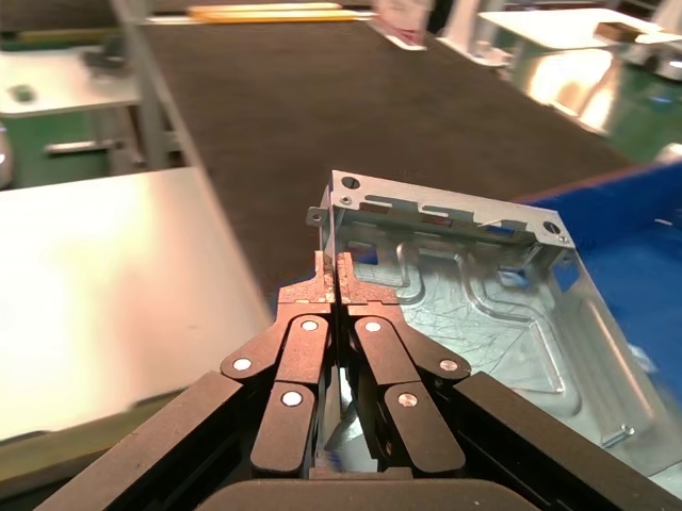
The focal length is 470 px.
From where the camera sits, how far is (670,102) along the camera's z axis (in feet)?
12.239

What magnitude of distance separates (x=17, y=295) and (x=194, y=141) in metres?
0.370

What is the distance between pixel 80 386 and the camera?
59.1 cm

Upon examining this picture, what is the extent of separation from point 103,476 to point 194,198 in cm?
89.2

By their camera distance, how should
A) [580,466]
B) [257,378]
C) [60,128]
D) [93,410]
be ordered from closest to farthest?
1. [580,466]
2. [257,378]
3. [93,410]
4. [60,128]

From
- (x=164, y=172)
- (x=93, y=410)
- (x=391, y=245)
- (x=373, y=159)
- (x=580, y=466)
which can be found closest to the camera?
(x=580, y=466)

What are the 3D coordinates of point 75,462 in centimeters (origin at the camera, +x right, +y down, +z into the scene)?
(-29.6, 23.1, 48.8)

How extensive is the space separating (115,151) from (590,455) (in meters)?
1.631

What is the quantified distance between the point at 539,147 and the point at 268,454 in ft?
2.825

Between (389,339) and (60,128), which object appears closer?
(389,339)

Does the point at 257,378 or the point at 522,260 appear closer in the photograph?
the point at 257,378

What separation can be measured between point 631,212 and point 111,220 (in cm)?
80.4

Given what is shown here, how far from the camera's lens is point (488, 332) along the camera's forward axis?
0.191m

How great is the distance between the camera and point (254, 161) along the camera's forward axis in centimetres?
67.1

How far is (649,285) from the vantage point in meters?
0.499

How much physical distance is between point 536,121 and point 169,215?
28.20 inches

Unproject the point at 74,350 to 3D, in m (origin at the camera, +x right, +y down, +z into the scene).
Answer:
(-0.381, 0.136, 0.630)

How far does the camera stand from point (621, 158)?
842 millimetres

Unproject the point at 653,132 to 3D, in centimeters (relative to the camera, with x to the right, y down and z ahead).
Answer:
(215.3, -85.2, 338.8)

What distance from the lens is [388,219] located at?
0.651 ft

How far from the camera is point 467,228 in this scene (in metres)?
0.205

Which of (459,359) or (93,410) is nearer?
(459,359)

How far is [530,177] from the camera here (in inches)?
29.61
